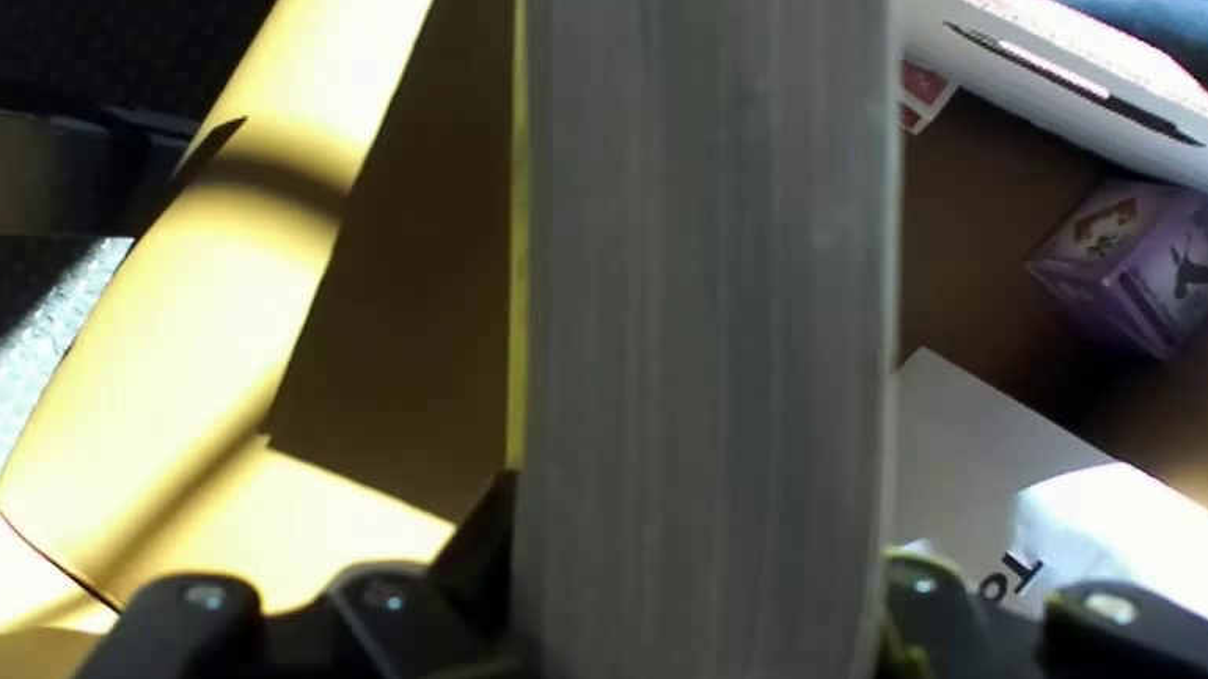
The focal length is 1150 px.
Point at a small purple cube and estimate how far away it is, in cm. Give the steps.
Location: (1149, 264)
Edge pixels: (1084, 202), (1203, 321)
Apparent size = √((1203 − 1084)² + (321 − 202)²) = 168 px
Actual size ≈ 8.2 cm
Distance = focal length × actual size ÷ apparent size = 1150 × 8.2 ÷ 168 = 56.1 cm
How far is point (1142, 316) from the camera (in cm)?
53.2
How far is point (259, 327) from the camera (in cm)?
70.0
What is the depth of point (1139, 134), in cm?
45.4
